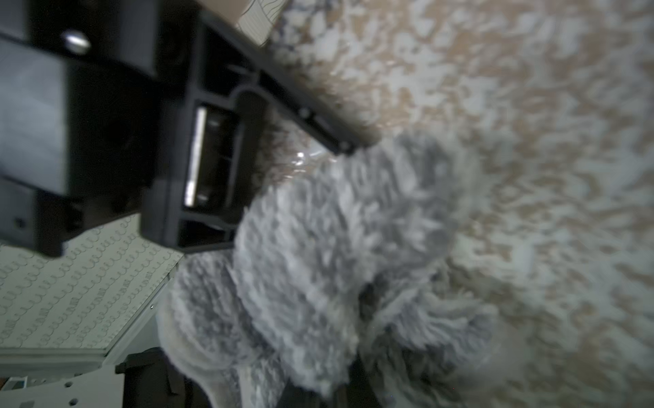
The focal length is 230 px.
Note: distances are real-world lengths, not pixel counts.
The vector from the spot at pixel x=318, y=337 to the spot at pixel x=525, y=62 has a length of 90 millimetres.
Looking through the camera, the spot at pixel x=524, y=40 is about 60 millimetres away.
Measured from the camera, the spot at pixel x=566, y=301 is 78 millimetres away.
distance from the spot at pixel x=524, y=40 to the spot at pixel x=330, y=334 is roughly 92 millimetres
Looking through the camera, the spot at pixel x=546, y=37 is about 58 millimetres away.
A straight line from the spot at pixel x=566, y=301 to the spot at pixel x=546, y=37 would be 78 millimetres long.
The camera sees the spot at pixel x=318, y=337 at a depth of 67 millimetres.
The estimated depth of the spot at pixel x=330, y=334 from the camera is 67 millimetres.
